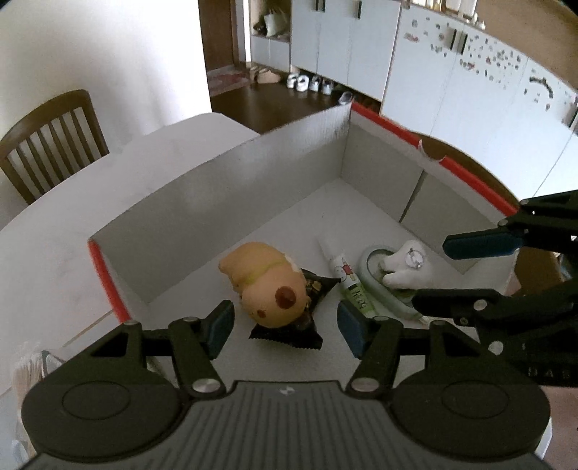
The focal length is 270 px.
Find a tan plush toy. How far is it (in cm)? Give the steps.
Location: (267, 281)
Opposite edges: (240, 299), (295, 265)
Apparent size = √((295 − 240)² + (299 − 265)²) = 65 px
Physical size ≈ 4.2 cm
Depth = focal length × physical size / apparent size = 270 × 4.2 / 65 = 17.4 cm
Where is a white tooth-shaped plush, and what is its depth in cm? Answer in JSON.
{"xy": [410, 265], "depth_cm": 21.4}
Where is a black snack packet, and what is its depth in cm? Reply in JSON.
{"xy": [300, 333], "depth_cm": 18.7}
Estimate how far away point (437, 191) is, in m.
0.23
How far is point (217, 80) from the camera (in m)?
2.25
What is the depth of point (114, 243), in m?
0.17
